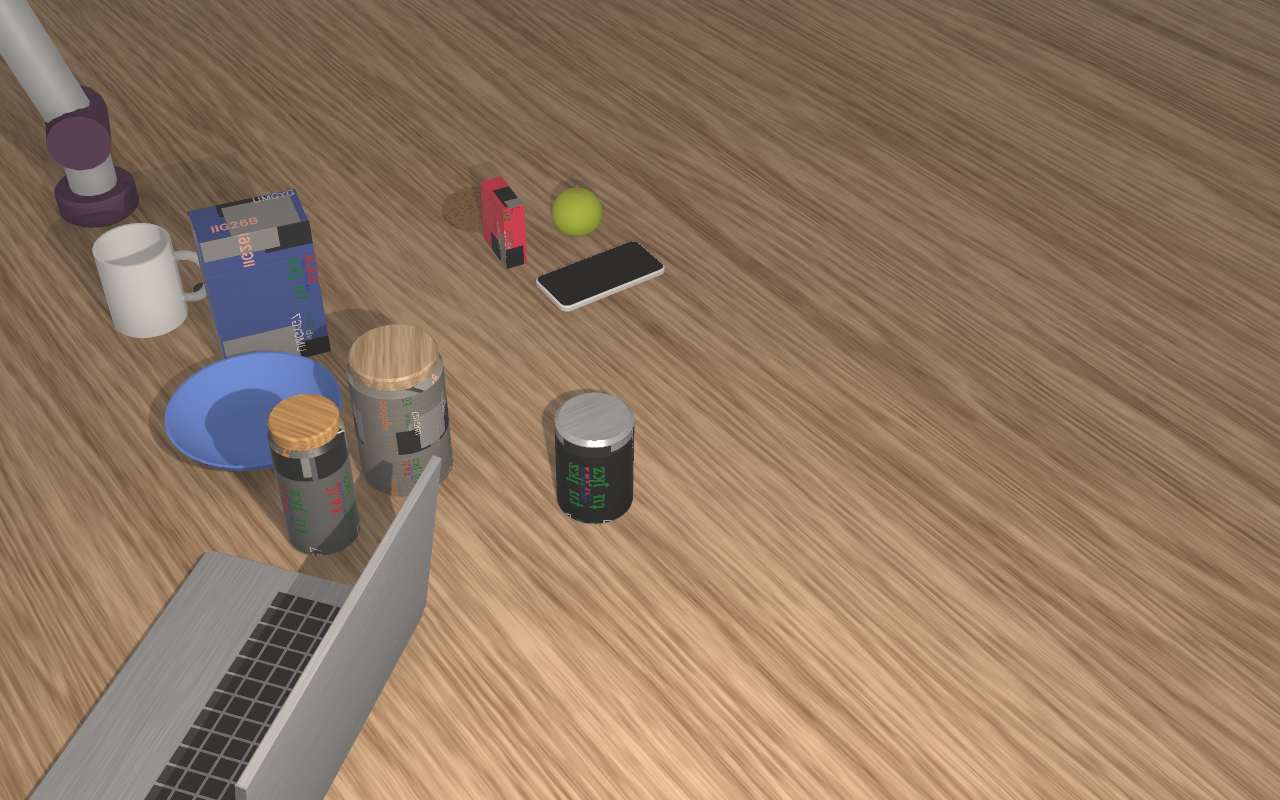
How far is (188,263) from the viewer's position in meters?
1.663

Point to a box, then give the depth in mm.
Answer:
(261, 275), 1452 mm

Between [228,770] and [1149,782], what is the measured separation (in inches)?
29.31

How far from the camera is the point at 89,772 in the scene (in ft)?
3.733

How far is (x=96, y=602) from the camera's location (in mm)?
1283

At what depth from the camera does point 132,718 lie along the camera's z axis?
46.32 inches

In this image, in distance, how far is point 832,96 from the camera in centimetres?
197.4

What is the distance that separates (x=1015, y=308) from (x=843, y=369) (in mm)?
236

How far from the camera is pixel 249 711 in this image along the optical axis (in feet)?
3.883

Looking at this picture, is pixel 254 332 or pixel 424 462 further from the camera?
pixel 254 332

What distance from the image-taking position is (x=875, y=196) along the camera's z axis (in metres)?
1.791

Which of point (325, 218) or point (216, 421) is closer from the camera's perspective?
point (216, 421)

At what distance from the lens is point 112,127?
6.177ft

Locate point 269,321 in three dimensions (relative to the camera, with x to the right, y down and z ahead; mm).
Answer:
(-388, -82, 1492)

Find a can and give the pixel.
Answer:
(594, 457)

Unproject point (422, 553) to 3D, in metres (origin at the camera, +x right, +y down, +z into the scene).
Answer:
(-0.181, 0.128, 1.189)

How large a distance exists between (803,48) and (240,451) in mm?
1071

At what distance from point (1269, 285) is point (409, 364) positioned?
40.12 inches

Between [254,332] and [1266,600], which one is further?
[254,332]
